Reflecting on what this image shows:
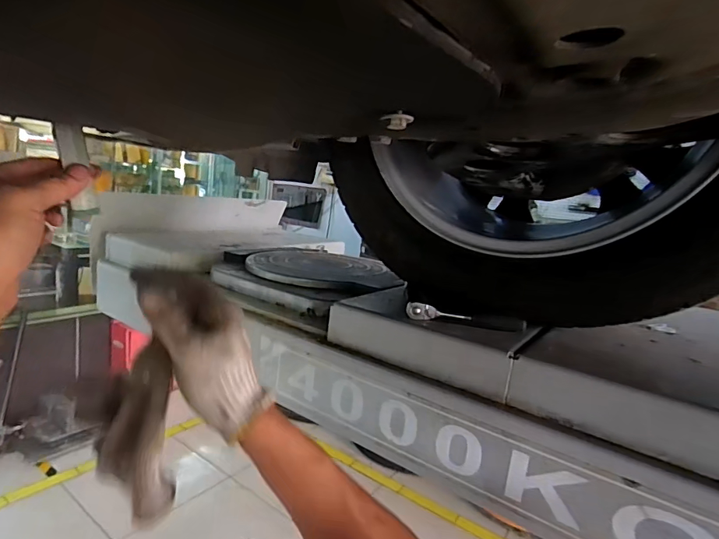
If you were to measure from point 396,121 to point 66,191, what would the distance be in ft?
0.805

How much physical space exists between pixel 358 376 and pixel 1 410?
226.8 centimetres

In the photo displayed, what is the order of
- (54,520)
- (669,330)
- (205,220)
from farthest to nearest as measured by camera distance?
(54,520) > (205,220) > (669,330)

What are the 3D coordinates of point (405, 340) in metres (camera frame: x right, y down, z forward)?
(0.056, 0.090, 0.566)

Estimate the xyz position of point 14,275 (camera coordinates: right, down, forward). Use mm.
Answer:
(-229, 4, 275)

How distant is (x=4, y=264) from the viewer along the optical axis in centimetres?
26.5

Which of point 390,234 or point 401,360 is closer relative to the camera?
point 401,360

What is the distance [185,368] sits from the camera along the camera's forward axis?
1.070 ft

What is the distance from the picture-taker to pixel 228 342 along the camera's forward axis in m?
0.342

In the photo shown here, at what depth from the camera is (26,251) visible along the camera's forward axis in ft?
0.918

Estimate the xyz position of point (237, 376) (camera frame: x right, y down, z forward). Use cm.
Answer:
(-9.7, 8.4, 34.0)

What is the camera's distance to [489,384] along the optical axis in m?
0.502

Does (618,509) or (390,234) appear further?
(390,234)

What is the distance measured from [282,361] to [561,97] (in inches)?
21.54

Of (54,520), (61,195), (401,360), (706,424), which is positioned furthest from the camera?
(54,520)

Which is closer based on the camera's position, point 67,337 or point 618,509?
point 618,509

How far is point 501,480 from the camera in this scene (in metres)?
0.488

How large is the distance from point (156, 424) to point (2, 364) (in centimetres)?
220.2

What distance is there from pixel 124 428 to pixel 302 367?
0.297m

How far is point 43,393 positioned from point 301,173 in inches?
82.76

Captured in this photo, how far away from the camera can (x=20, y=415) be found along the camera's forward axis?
2029 millimetres

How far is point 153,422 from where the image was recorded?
1.140ft

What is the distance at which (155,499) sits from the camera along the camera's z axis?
1.194 feet
